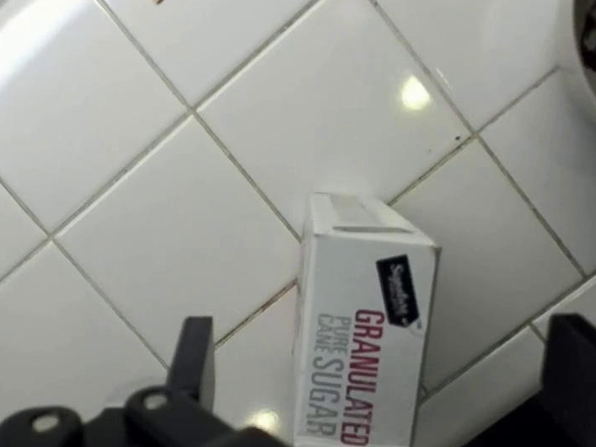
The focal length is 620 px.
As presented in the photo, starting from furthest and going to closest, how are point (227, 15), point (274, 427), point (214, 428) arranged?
point (274, 427) > point (227, 15) > point (214, 428)

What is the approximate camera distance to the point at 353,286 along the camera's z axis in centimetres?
18.8

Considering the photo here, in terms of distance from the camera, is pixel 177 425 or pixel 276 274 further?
pixel 276 274

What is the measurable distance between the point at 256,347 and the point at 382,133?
0.467 ft

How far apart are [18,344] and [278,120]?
20.4 centimetres

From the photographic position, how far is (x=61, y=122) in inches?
13.67

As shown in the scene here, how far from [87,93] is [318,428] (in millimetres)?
240

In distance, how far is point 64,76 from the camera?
1.130 ft

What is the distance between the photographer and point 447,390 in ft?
1.192

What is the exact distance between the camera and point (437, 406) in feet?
1.196

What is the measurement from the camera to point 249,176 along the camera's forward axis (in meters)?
0.351

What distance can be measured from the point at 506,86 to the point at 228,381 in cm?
22.8

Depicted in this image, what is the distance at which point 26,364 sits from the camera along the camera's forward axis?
1.187 feet

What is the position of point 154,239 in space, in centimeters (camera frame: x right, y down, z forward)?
(-8.3, 0.9, 35.4)

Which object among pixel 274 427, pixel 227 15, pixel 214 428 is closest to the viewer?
pixel 214 428

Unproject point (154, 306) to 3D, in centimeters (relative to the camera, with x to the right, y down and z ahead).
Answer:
(-8.5, 4.9, 35.8)

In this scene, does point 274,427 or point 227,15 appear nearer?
point 227,15

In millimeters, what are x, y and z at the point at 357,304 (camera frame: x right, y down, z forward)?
(18, 25, 189)

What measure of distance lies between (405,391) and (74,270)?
23.4cm

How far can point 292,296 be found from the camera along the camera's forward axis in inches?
14.08

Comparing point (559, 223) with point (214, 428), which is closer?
point (214, 428)

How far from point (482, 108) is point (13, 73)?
10.25 inches

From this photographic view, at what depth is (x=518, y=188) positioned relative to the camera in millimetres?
352
